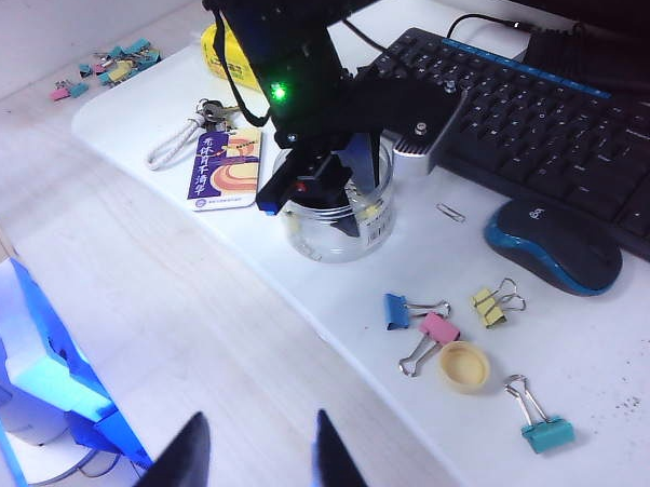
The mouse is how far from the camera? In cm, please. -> 35.8
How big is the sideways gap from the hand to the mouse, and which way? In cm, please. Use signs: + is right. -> 17.6
